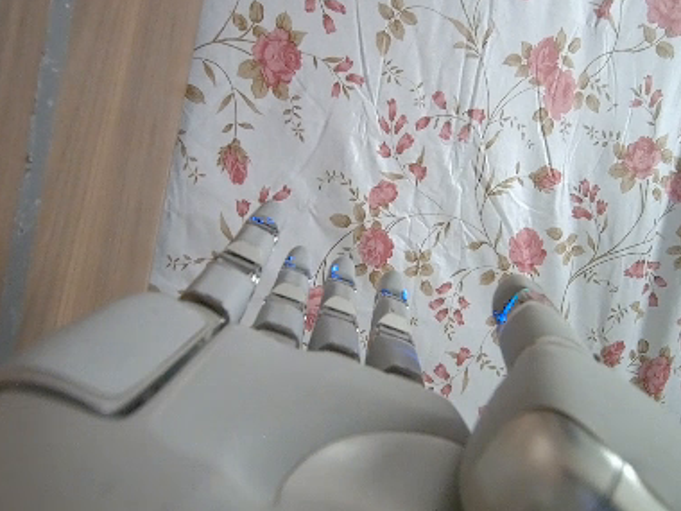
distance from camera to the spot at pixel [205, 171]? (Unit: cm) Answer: Approximately 48.1 cm.
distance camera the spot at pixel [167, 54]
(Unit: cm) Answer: Approximately 36.9 cm.
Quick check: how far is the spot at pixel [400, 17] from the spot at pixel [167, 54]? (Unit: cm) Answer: Approximately 28.8 cm.
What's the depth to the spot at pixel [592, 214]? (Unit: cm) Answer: Approximately 57.7 cm.
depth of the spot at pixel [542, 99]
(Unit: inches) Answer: Approximately 21.5 in.
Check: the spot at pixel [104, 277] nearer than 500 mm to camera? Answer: Yes.
